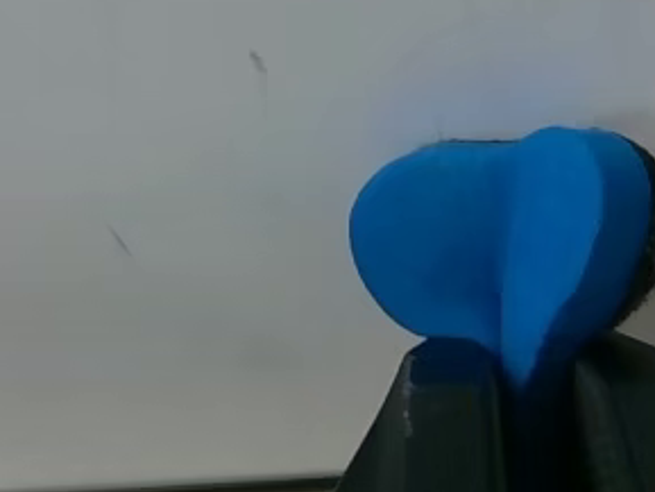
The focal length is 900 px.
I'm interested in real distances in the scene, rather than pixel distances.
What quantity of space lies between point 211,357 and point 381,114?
0.133 ft

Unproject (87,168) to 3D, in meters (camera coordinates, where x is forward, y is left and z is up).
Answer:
(0.099, 0.025, 0.008)

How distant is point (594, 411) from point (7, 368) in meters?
0.079

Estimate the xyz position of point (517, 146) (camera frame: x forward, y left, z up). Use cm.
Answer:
(8.6, -1.9, 1.0)

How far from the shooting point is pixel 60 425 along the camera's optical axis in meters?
0.125

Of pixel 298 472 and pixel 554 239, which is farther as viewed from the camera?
pixel 298 472

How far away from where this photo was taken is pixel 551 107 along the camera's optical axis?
0.085 meters

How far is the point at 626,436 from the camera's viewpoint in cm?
7.1

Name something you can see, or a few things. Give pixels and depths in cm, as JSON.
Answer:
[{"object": "eraser", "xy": [504, 257], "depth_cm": 8.9}]

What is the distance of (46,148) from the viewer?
0.098m

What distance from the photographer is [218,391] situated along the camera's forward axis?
0.115 metres

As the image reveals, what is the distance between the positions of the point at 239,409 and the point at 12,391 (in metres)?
0.031

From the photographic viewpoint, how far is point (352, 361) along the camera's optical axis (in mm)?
107

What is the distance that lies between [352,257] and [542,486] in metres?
0.031

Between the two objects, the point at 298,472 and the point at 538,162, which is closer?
the point at 538,162

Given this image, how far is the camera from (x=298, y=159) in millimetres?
93

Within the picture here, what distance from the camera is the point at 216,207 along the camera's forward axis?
0.098m
